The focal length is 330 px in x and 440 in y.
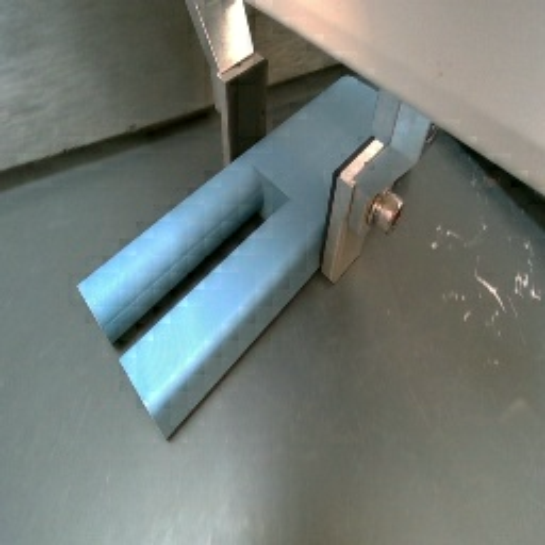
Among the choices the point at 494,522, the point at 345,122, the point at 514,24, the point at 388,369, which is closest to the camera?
the point at 514,24

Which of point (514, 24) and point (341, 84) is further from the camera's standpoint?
point (341, 84)

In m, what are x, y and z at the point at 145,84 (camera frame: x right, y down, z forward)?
(-0.063, -0.075, 0.173)

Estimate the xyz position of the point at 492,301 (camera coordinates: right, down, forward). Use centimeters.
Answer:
(9.0, 0.8, 13.1)

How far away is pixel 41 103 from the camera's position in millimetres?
162

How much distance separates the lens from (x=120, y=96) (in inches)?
6.71

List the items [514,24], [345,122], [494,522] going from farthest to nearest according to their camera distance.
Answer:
[345,122] > [494,522] > [514,24]

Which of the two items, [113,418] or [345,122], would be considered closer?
[113,418]

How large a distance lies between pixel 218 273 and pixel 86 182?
3.90 inches

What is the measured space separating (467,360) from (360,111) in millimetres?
93

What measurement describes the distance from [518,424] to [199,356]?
0.344 feet

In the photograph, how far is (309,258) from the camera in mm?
125

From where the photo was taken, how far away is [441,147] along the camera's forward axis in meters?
0.178

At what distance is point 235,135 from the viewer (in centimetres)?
14.3

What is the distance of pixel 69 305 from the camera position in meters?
0.132

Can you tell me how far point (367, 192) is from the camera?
0.100 metres

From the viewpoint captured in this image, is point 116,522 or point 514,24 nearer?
point 514,24

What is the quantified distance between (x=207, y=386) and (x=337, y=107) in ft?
0.370

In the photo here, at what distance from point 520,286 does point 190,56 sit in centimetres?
17.6

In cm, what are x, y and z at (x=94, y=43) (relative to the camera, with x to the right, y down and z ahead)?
(-8.6, -8.7, 16.5)

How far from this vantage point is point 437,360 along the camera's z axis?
0.119 metres

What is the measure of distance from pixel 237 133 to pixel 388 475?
112mm

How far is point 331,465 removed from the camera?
0.339 ft
